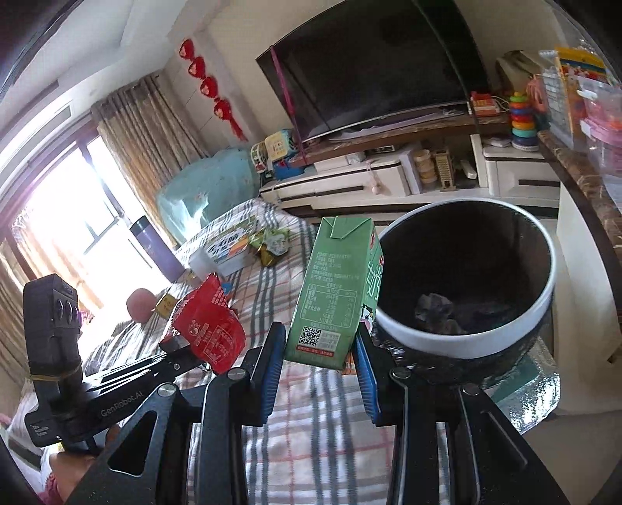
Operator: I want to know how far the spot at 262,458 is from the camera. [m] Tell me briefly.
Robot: The range from the camera to the spot at 262,458 is 0.141 metres.
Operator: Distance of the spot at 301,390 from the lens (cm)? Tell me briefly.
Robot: The range from the camera to the spot at 301,390 is 18.0 centimetres.
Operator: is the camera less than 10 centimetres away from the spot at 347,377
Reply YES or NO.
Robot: NO
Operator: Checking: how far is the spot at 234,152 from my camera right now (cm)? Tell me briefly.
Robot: Seen from the camera, the spot at 234,152 lies at a depth of 173.9 centimetres.
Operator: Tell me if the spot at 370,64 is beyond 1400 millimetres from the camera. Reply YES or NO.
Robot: NO
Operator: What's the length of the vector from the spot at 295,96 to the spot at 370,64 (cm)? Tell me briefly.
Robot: Measured point to point, the spot at 295,96 and the spot at 370,64 are 51.7 centimetres apart.
